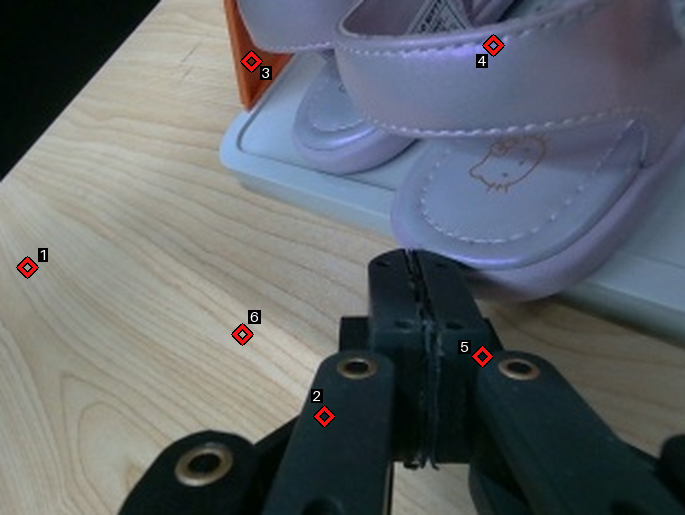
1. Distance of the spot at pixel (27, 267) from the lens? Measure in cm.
29.1cm
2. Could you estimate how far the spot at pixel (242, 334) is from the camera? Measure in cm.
16.3cm
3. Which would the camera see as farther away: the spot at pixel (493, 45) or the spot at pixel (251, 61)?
The spot at pixel (251, 61)
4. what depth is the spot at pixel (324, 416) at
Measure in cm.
6.1cm
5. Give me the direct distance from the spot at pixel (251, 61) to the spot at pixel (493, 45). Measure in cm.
16.0cm
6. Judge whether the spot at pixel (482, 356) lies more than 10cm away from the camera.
No
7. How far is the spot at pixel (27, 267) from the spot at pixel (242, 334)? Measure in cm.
19.8cm
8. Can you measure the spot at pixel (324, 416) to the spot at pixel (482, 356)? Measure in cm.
2.8cm
